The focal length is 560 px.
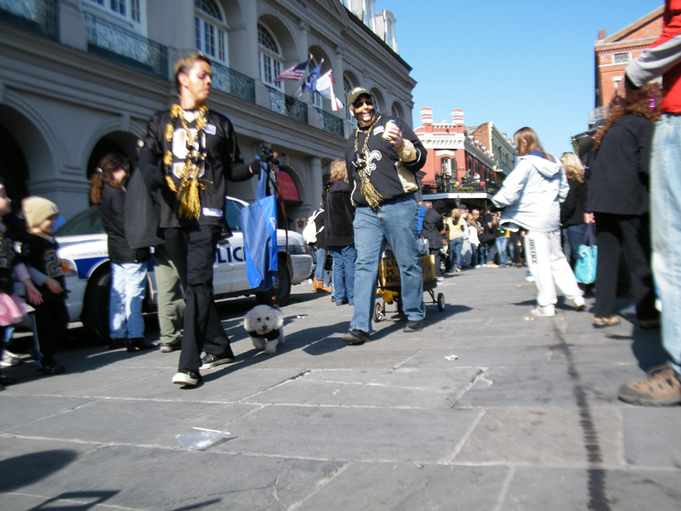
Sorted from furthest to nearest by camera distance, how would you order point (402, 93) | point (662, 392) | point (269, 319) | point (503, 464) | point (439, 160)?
point (439, 160), point (402, 93), point (269, 319), point (662, 392), point (503, 464)

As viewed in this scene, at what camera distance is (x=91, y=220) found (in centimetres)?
652

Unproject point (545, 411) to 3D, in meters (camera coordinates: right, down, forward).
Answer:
(0.92, 0.70, 2.50)

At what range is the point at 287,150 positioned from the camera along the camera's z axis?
21745 mm

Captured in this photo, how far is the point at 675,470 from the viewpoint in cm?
182

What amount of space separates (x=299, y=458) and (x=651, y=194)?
195cm

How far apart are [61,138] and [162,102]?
3.60 meters

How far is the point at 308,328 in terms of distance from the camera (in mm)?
6148

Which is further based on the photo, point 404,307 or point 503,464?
point 404,307

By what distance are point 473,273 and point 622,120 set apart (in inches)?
402

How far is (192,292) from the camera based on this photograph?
12.1 feet

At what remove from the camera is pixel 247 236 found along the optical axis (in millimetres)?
4271

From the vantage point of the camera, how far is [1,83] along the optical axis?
10752mm

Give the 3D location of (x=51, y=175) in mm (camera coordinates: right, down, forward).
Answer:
(-6084, -1685, 11804)

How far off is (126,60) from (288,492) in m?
14.4

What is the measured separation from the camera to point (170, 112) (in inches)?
153

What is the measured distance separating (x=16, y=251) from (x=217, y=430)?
9.21 feet

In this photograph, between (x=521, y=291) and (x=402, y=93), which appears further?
(x=402, y=93)

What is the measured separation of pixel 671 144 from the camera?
7.93ft

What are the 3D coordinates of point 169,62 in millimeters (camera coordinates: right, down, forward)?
(-4659, -5260, 15277)

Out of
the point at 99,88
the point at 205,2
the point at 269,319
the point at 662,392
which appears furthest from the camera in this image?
the point at 205,2

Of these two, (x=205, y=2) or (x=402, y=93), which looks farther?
(x=402, y=93)

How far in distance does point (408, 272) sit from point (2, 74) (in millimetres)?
9813
